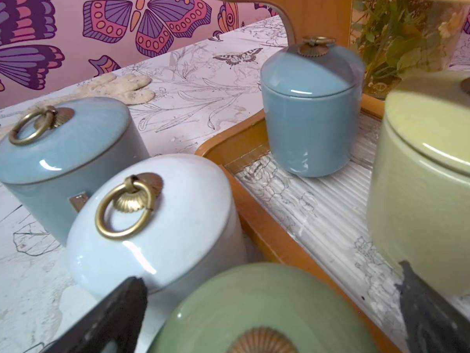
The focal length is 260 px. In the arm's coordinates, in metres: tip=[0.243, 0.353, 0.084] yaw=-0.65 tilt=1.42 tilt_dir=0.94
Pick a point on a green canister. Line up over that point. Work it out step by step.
Green canister: at (267, 317)
Going straight down, the gripper lands at: (271, 292)
Offset right in the image ≈ 0.000 m
Offset up in the image ≈ -0.011 m
Image right, in the arm's axes = (cos(yaw), sin(yaw)) = (cos(-0.65), sin(-0.65)) = (0.796, -0.605)
Image up, in the arm's axes = (-sin(yaw), cos(yaw)) = (0.605, 0.796)
Move = offset right × image right + offset up × image up = 0.000 × (0.796, -0.605) + (-0.011) × (0.605, 0.796) = (-0.007, -0.009) m
New position = tip + move = (0.243, 0.353) + (-0.007, -0.009) = (0.236, 0.344) m
Distance to move = √((-0.007)² + (-0.009)²) = 0.011 m
Lined up to begin with (within 0.02 m)? 0.011 < 0.02, so yes
